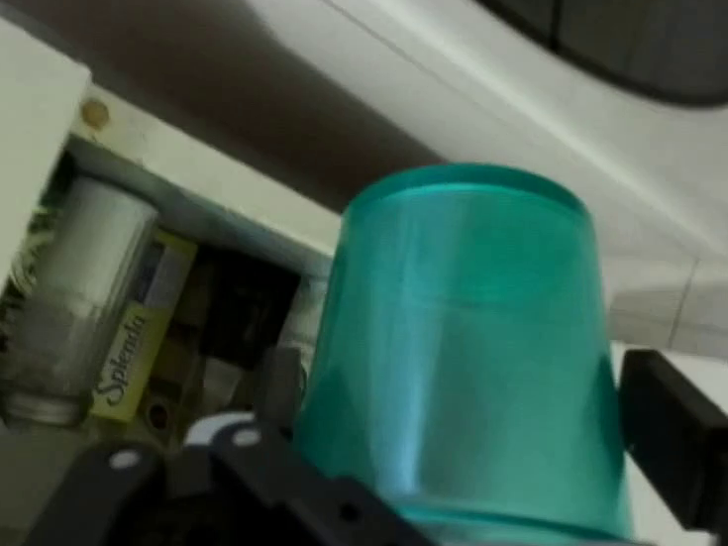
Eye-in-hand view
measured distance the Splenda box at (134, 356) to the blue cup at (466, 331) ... 41.4 cm.
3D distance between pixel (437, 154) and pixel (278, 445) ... 39.4 cm.
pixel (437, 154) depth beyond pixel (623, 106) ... 7.1 cm.
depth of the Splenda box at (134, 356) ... 51.5 cm.
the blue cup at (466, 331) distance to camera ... 14.9 cm.
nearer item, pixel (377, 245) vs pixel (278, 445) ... Pixel (278, 445).
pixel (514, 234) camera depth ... 16.2 cm.
